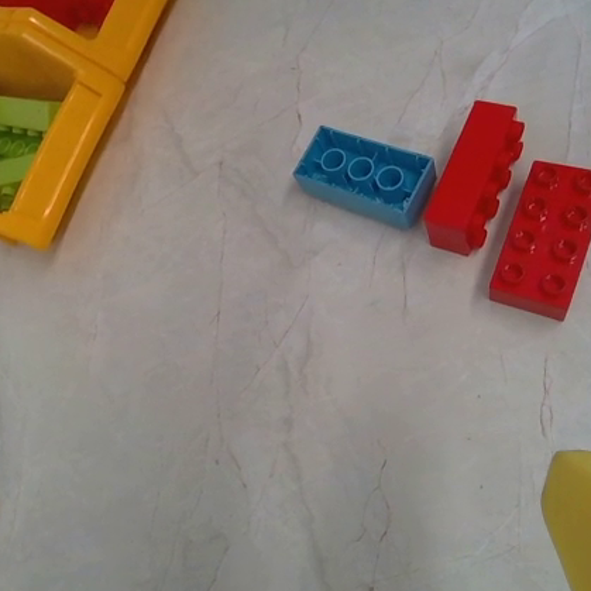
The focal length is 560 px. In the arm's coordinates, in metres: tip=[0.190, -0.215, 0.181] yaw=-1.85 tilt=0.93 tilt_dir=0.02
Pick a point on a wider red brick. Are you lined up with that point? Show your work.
Wider red brick: pixel (550, 237)
Spot straight below the gripper: (412, 502)
Error right in the image: about 0.073 m
Error up in the image: about 0.101 m
Image right, in the arm's axes = (cos(yaw), sin(yaw)) = (cos(-1.85), sin(-1.85)) = (-0.276, -0.961)
Image up, in the arm's axes = (-sin(yaw), cos(yaw)) = (0.961, -0.276)
Move = error right * image right + error up * image up = 0.073 * (-0.276, -0.961) + 0.101 * (0.961, -0.276) = (0.077, -0.098) m
New position = tip + move = (0.190, -0.215) + (0.077, -0.098) = (0.267, -0.313) m
Length of the move = sqrt(0.077^2 + (-0.098)^2) = 0.125 m
Lined up (within 0.02 m)? 0.125 >= 0.02, so no
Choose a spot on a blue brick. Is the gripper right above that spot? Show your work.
Blue brick: pixel (364, 175)
Spot straight below the gripper: (412, 502)
Error right in the image: about -0.003 m
Error up in the image: about 0.155 m
Image right, in the arm's axes = (cos(yaw), sin(yaw)) = (cos(-1.85), sin(-1.85)) = (-0.276, -0.961)
Image up, in the arm's axes = (-sin(yaw), cos(yaw)) = (0.961, -0.276)
Move = error right * image right + error up * image up = -0.003 * (-0.276, -0.961) + 0.155 * (0.961, -0.276) = (0.150, -0.040) m
New position = tip + move = (0.190, -0.215) + (0.150, -0.040) = (0.340, -0.255) m
Length of the move = sqrt(0.150^2 + (-0.040)^2) = 0.155 m
Lined up (within 0.02 m)? 0.155 >= 0.02, so no
